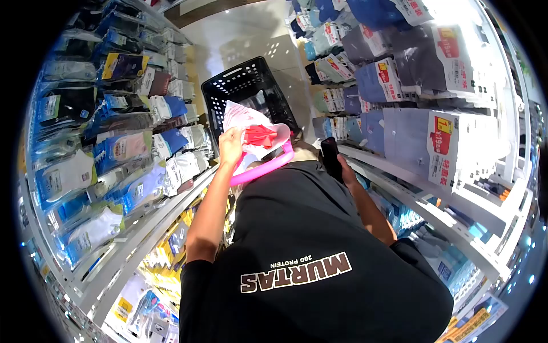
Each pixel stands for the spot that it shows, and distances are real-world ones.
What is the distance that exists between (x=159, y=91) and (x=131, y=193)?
1.777 ft

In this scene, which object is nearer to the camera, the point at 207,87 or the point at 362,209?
the point at 362,209

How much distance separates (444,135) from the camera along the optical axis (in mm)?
180

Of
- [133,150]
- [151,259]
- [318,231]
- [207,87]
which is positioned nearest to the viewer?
[318,231]

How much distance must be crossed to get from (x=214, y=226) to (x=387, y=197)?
52.7 centimetres

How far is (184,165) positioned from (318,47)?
32.82 inches

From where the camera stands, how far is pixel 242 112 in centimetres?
61.2

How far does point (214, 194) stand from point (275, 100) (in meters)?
1.10

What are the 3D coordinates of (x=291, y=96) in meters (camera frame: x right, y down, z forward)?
(0.050, -0.723, 1.334)

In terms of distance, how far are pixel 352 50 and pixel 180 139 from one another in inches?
32.18

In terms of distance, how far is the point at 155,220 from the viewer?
1.746 feet

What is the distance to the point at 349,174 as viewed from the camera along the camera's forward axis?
21.31 inches

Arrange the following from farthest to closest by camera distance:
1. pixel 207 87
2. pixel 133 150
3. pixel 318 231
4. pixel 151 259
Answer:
pixel 207 87 > pixel 151 259 > pixel 133 150 > pixel 318 231

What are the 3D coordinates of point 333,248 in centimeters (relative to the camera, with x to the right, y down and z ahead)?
(6.5, 8.8, 21.9)

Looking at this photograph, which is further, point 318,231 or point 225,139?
point 225,139

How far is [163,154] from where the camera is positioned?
24.13 inches

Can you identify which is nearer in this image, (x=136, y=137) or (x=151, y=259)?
(x=136, y=137)

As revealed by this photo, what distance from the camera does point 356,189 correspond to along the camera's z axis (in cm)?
51.6

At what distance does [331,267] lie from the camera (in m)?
0.20

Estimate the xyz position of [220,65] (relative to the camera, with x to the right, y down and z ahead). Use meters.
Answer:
(-0.551, -0.996, 1.161)

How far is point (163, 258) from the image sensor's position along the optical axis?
1.538ft

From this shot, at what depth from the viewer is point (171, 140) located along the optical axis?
67.2 centimetres

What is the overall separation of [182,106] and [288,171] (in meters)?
0.65
